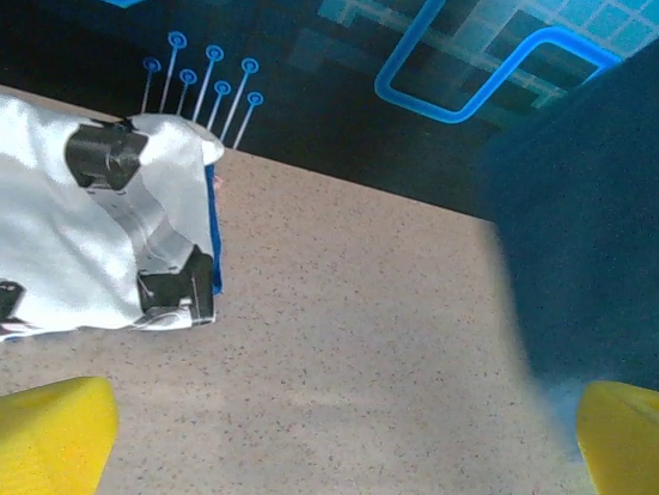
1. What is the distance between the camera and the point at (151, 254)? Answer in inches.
Approx. 14.8 inches.
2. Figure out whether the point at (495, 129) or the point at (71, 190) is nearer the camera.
The point at (71, 190).
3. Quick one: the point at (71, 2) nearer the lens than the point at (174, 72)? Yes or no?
Yes.
